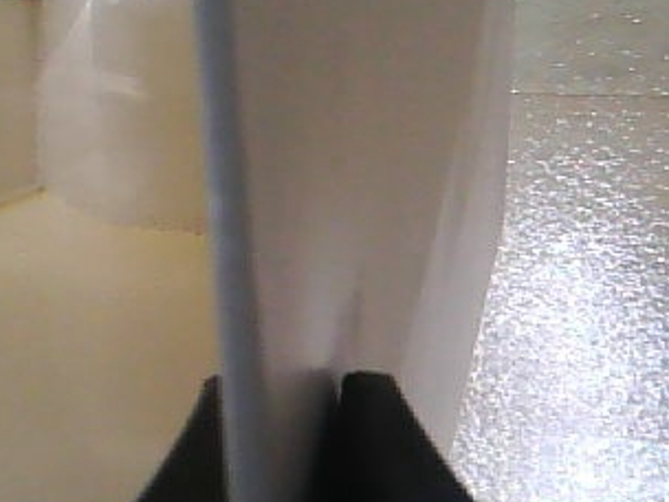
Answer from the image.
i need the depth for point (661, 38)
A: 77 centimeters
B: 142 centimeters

A

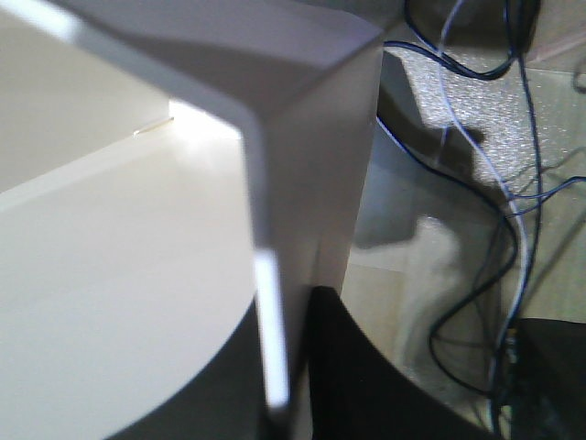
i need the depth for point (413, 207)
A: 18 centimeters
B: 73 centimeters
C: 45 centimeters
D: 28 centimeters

B

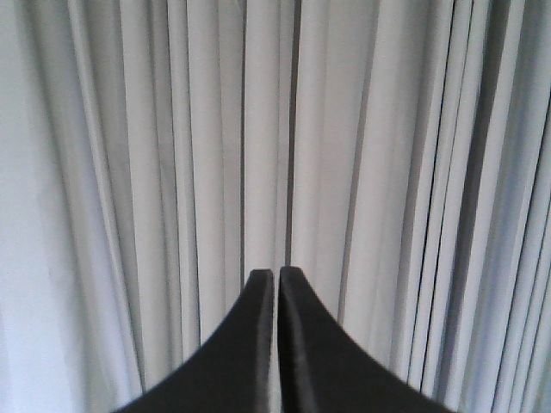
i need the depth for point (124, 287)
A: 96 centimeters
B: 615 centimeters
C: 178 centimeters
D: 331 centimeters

A

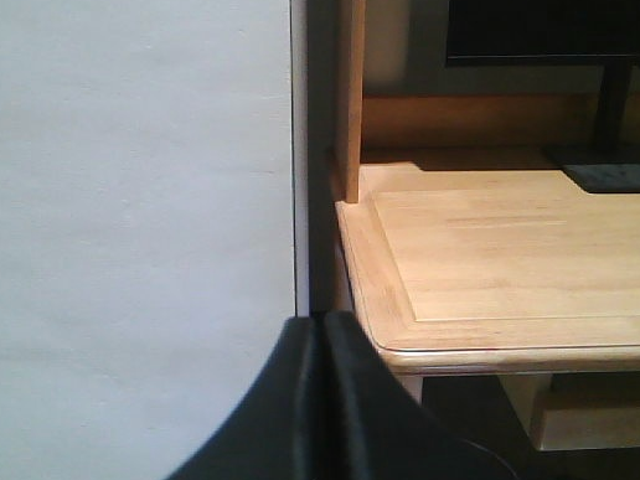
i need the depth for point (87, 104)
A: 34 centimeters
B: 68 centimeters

B

